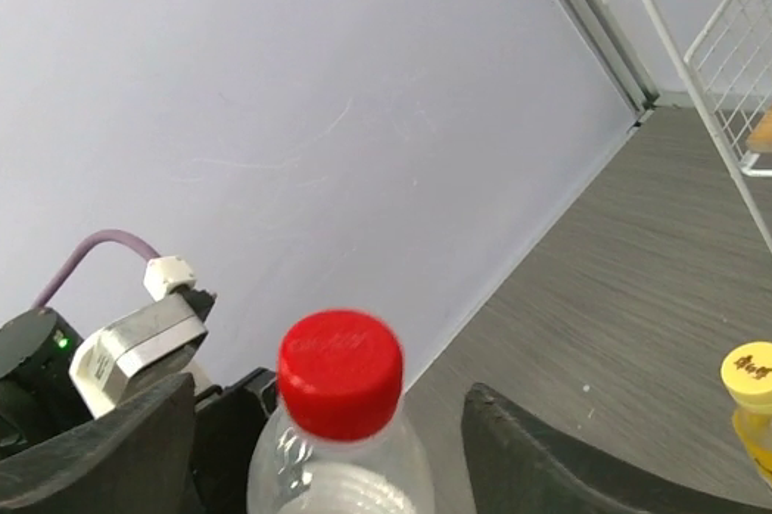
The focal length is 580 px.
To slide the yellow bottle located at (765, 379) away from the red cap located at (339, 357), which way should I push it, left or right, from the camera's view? right
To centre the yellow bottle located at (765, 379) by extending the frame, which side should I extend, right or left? right
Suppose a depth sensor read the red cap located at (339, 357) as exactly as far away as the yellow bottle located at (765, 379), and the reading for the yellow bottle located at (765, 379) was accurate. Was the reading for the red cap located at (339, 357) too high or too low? too high
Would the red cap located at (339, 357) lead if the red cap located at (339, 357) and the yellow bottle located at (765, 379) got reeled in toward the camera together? yes
